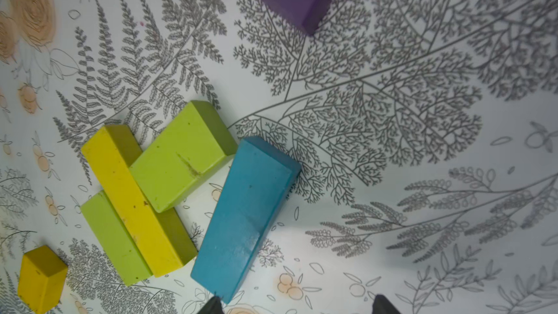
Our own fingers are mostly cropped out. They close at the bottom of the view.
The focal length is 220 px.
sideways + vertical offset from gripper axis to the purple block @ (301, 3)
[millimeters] Right by 2 millimeters, up by 107 millimeters.
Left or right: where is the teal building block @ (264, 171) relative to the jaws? Left.
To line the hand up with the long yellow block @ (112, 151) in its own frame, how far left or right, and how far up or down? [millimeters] Left by 107 millimeters, up by 46 millimeters.
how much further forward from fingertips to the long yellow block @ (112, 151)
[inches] About 2 inches.
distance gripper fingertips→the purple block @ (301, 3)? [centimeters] About 11 centimeters.
